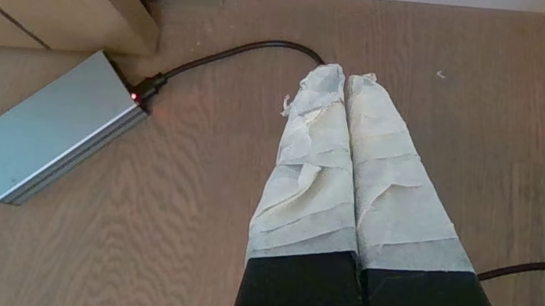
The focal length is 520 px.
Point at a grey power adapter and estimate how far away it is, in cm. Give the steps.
Pixel: (49, 133)
Endpoints: (31, 95), (77, 164)
Size in the image = √((77 - 31)² + (164 - 95)²) = 83 px
Actual size ≈ 11.0 cm
Distance from the camera = focal length × actual size / size in the image = 520 × 11.0 / 83 = 68.9 cm
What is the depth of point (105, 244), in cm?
66.9
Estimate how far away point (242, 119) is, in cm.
71.3
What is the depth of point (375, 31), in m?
0.74
